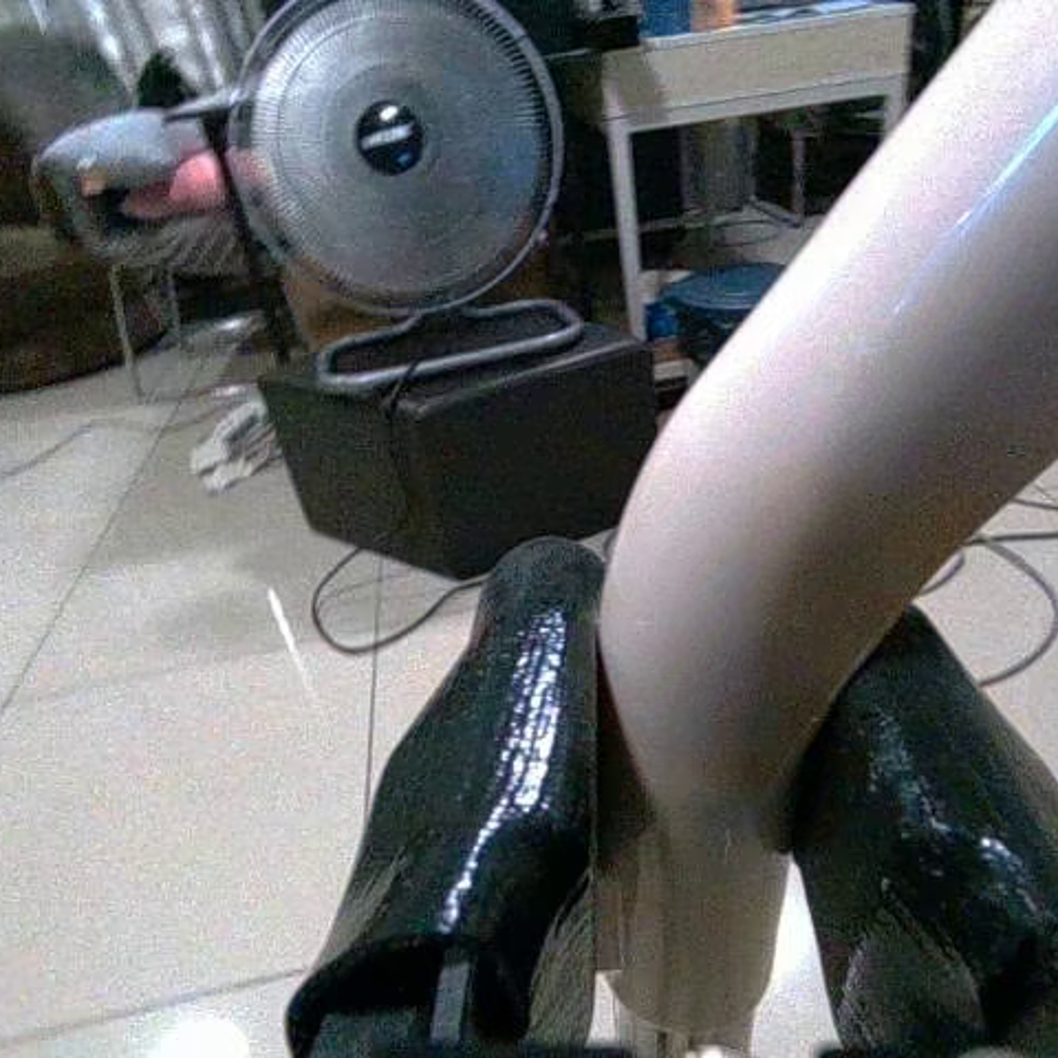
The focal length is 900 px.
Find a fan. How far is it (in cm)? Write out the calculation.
Location: (395, 122)
Opposite edges: (245, 204), (559, 168)
Span in pixels = sqrt((559 - 245)^2 + (204 - 168)^2) = 316 px
Physical span: about 41.4 cm
Depth = focal length * physical span / span in pixels = 900 * 41.4 / 316 = 117.9 cm
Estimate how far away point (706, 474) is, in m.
0.064
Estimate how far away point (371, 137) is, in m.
1.140
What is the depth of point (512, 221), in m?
1.204
